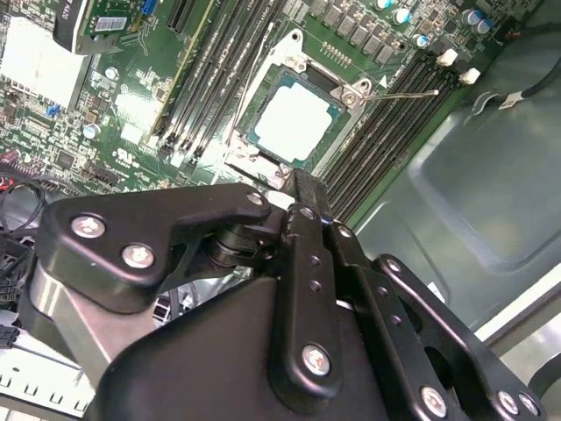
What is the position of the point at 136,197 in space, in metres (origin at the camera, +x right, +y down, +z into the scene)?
(-0.035, -0.003, 0.085)

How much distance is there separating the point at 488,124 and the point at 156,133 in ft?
0.708

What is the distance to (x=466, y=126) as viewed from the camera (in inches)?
9.20

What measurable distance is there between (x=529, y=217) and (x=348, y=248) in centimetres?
10.1

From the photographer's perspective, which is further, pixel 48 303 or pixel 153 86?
pixel 153 86

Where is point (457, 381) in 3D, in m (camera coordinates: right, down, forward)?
(0.048, 0.046, 0.092)

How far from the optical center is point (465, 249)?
0.595ft

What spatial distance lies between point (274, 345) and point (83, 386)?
26.9cm

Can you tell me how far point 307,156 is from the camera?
0.836ft

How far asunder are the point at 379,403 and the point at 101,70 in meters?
0.253

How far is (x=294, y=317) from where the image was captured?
0.069m

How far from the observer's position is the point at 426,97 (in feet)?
0.788

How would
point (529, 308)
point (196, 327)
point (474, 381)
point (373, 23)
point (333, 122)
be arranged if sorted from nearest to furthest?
point (196, 327)
point (474, 381)
point (529, 308)
point (373, 23)
point (333, 122)

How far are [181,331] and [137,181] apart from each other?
23.3cm

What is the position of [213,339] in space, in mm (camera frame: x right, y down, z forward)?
(-12, 24, 64)

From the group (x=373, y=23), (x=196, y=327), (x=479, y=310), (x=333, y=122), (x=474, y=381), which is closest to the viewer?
(x=196, y=327)

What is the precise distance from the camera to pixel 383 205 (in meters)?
0.273

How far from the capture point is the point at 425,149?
10.20 inches

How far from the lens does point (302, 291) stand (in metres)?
0.078

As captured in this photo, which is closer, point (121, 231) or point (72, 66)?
point (121, 231)

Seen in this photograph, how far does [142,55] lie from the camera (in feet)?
0.750

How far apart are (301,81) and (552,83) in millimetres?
142

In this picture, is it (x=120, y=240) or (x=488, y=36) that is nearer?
(x=120, y=240)
